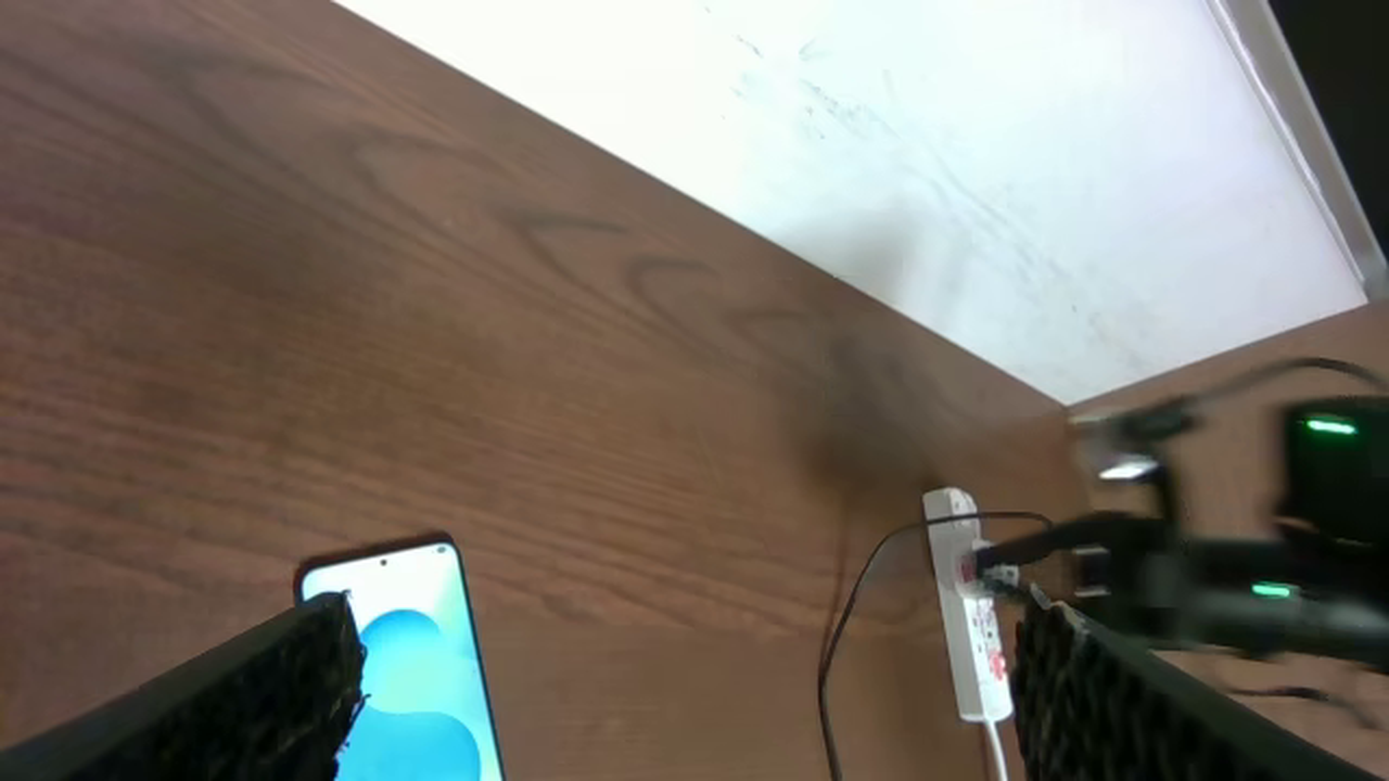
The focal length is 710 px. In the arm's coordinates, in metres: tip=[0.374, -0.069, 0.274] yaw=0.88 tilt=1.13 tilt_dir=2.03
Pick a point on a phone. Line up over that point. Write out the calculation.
Phone: pixel (422, 736)
Where the gripper would land: (234, 731)
Gap right in the picture ≈ 0.073 m
Gap up in the picture ≈ 0.002 m
Picture right, in the arm's axes = (cos(yaw), sin(yaw)) = (cos(0.88), sin(0.88)) = (0.637, 0.771)
Picture up, in the arm's axes = (-sin(yaw), cos(yaw)) = (-0.771, 0.637)
Move = gap right × picture right + gap up × picture up = 0.073 × (0.637, 0.771) + 0.002 × (-0.771, 0.637) = (0.045, 0.058) m
Target = tip + move = (0.374, -0.069) + (0.045, 0.058) = (0.419, -0.011) m
Distance to move = √(0.045² + 0.058²) = 0.073 m
Already lined up (within 0.02 m)? 0.073 ≥ 0.02, so no
